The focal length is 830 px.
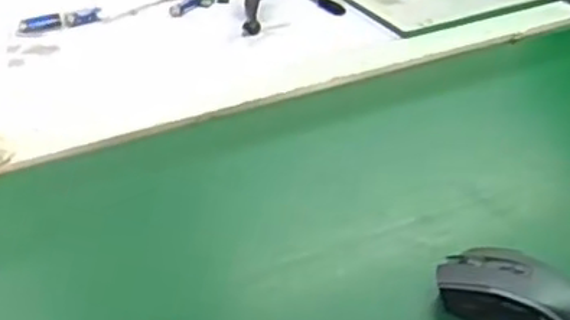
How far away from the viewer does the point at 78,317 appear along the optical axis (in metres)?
0.672

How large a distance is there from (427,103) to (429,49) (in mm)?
104

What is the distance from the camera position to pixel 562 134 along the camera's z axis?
2.616ft

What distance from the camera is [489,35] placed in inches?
37.43

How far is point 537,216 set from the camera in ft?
2.258

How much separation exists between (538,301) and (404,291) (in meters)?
0.096

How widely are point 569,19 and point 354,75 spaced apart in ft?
0.891

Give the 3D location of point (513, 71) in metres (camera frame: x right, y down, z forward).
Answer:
(0.234, -0.092, 0.900)

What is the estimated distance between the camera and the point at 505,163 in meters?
0.748

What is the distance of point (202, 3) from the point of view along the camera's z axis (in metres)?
1.037

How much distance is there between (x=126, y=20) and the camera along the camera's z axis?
99.7 cm

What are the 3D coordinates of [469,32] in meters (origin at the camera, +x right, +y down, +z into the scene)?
(0.201, -0.141, 0.952)

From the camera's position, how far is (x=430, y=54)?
0.914m

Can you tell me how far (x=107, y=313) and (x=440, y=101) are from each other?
0.386m

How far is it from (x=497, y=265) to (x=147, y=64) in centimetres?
47.2

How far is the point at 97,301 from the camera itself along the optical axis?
686 mm

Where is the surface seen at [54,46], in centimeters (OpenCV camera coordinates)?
(-26.5, -13.1, 93.5)

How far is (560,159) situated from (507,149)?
44 millimetres
